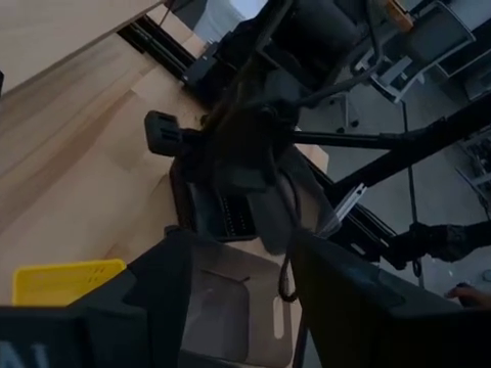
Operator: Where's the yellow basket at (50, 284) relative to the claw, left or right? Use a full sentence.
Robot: For alignment with the yellow basket at (50, 284), the direction of travel is left.
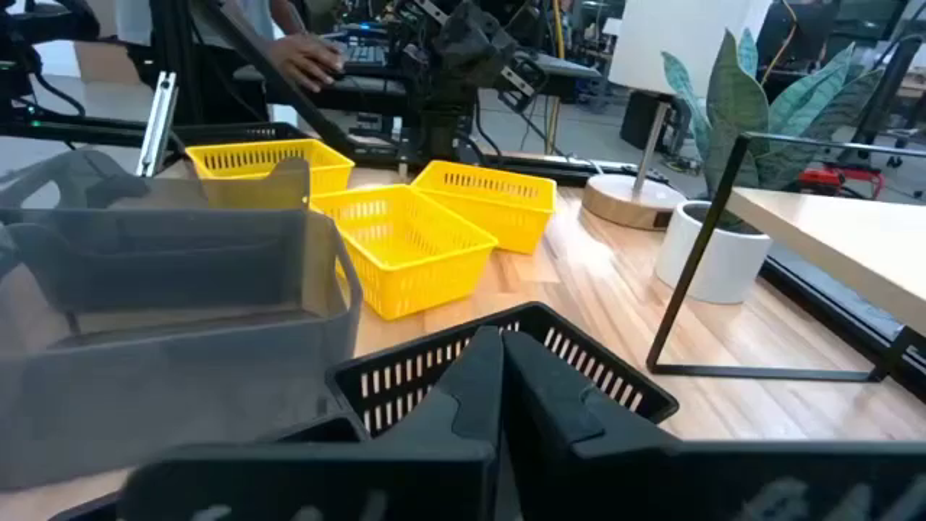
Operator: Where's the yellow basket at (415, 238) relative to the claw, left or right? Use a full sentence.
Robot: For alignment with the yellow basket at (415, 238), the direction of travel is left.
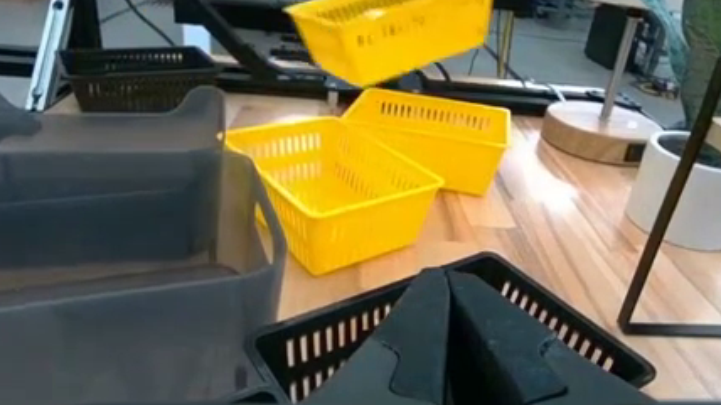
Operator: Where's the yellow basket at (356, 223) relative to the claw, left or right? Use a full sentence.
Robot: For alignment with the yellow basket at (356, 223), the direction of travel is left.
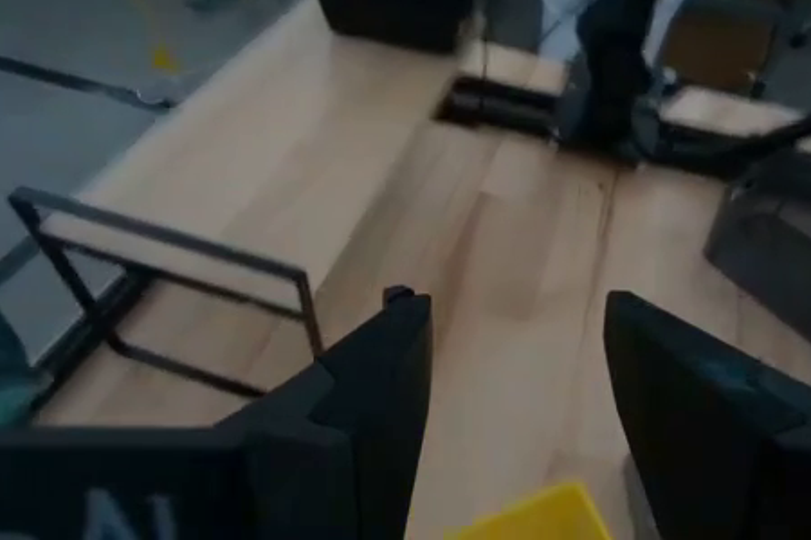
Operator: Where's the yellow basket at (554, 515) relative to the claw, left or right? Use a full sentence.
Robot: For alignment with the yellow basket at (554, 515), the direction of travel is right.
